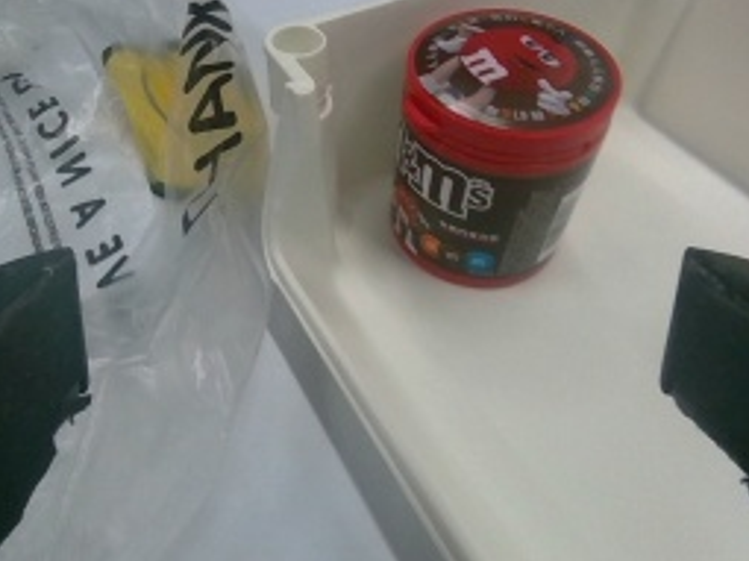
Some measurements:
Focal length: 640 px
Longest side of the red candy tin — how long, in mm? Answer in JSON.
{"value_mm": 91}
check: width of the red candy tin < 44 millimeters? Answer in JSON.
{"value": false}
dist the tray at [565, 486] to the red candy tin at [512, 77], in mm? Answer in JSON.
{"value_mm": 120}
